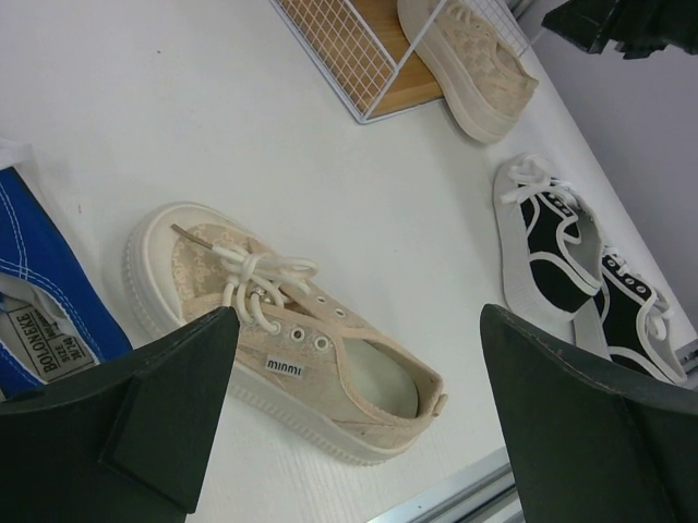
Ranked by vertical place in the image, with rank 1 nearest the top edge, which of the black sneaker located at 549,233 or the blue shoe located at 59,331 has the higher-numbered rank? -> the blue shoe
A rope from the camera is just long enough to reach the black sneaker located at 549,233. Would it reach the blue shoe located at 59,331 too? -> yes
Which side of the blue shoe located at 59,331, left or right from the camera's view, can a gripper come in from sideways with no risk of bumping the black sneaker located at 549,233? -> left
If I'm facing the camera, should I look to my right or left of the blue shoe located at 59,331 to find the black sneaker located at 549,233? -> left
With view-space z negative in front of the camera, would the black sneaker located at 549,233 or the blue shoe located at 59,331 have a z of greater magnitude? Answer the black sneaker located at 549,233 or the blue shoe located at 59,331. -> the black sneaker
